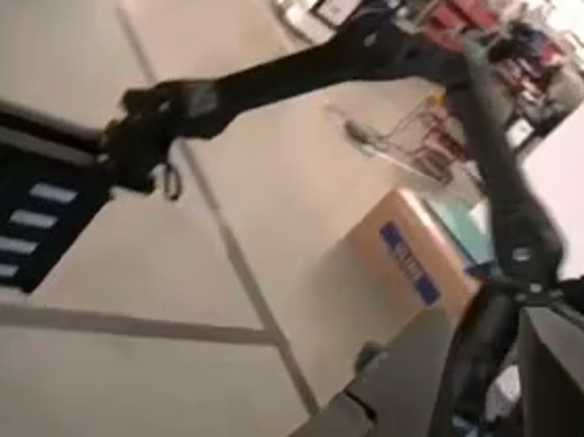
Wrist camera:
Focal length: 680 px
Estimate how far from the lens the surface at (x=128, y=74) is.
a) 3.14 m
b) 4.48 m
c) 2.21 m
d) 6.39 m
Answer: a)
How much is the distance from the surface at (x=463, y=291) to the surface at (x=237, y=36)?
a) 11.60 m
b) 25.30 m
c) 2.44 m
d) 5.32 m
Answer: c)
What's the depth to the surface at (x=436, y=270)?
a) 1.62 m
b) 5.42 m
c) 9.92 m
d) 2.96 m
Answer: d)
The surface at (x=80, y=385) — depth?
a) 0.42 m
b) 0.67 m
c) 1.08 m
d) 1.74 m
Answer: d)
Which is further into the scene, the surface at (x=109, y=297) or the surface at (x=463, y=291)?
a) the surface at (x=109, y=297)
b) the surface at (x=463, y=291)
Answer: b)
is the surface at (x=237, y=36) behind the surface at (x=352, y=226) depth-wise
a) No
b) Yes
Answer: b)
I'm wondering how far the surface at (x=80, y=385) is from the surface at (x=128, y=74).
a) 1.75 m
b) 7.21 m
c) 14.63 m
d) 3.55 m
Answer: a)
